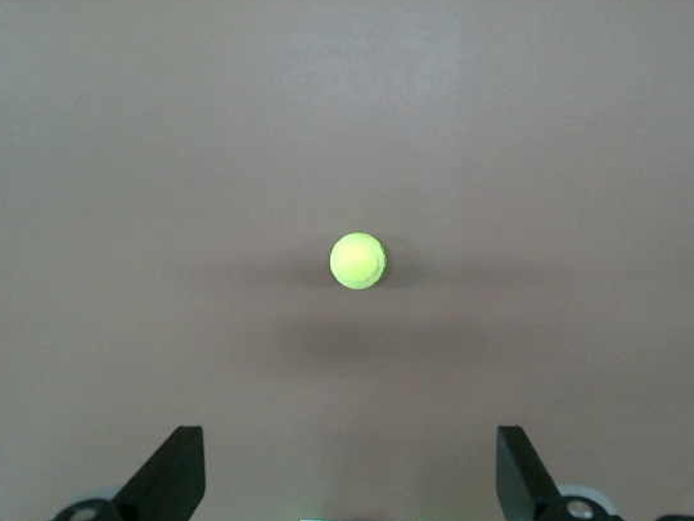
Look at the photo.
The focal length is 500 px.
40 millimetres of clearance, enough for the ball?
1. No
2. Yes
1
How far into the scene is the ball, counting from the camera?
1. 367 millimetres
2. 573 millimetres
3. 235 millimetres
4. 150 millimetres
2
